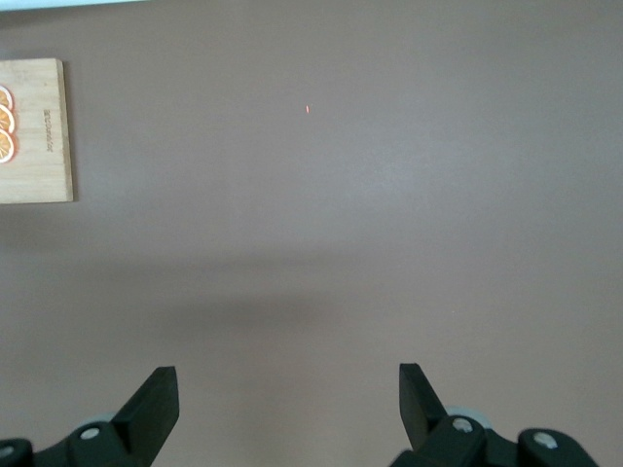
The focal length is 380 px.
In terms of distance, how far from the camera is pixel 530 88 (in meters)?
0.595

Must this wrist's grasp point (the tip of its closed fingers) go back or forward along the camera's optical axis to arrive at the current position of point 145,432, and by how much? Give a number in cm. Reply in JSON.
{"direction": "back", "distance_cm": 4.2}

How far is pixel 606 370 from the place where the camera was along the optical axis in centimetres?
61.5

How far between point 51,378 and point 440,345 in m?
0.696

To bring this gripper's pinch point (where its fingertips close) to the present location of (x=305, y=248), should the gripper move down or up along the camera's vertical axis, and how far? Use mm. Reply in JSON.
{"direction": "up", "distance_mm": 37}

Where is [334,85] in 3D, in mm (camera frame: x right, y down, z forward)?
(33, -245, 614)

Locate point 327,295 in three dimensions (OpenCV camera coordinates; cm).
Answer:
(2.3, 10.2, 63.7)

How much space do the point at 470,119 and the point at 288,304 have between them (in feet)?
1.398

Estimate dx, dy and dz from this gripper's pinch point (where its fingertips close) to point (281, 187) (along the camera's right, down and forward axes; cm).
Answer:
(-4.3, -14.0, 46.7)

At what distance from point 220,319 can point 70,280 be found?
0.279 meters

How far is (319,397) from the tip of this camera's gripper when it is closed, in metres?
0.533

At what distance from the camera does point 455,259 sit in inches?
24.41

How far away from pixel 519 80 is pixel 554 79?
5.4 cm

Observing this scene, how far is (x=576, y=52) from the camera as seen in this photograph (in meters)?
0.587

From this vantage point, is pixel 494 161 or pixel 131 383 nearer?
pixel 494 161

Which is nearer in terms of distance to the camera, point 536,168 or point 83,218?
point 536,168

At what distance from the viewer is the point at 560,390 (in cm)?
62.2

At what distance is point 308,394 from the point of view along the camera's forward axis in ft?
2.131

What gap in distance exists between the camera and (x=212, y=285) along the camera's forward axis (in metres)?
0.648

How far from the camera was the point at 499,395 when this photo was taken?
0.629 metres

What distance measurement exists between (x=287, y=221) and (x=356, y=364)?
270 millimetres

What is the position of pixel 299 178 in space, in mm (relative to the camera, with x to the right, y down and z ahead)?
(-24, -94, 628)

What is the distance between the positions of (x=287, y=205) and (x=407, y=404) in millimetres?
510

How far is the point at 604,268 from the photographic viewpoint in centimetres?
60.5

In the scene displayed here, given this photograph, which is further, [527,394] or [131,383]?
[131,383]
